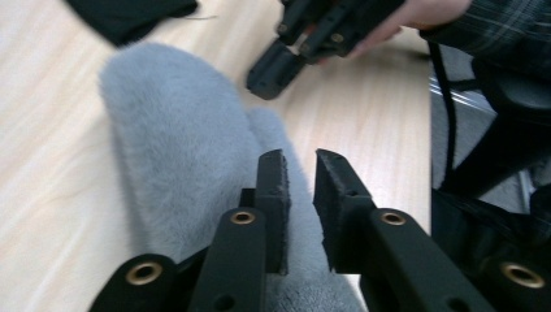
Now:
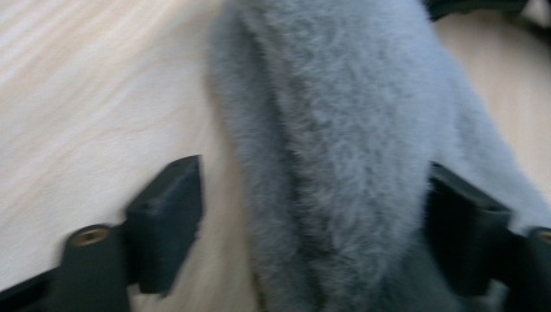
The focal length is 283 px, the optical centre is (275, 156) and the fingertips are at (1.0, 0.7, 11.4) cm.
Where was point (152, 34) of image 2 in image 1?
[83, 130]
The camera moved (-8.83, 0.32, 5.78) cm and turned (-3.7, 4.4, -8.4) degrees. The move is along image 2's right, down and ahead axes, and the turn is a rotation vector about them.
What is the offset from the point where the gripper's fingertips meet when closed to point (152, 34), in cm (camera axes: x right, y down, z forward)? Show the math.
Match in image 1: (83, 130)
Lens distortion: small
With the camera's turn undone = (83, 130) rotated by (3.7, -4.4, 8.4) degrees = (55, 78)
Parallax in x = 55 - 152 = -97 px
Pixels from centre = 55 - 275 = -220 px
Depth = (focal length · move right - pixels from centre · move ahead) / parallax = (283 · (-8.83) - (-220) · 5.78) / (-97) = (-2498.89 - (-1271.6)) / (-97) = -1227.29 / (-97) = 12.7 cm
Right of the camera = (x - centre x) · depth / focal length = (152 - 275) · 12.7 / 283 = -5.5 cm
Down from the camera = (y - centre y) · depth / focal length = (34 - 156) · 12.7 / 283 = -5.5 cm
Offset = (right, down, depth) - fingertips = (-5.5, -5.5, 12.7) - (1.0, 0.7, 11.4) = (-6.5, -6.2, 1.3) cm
If I closed now, would that point be between the fingertips? no
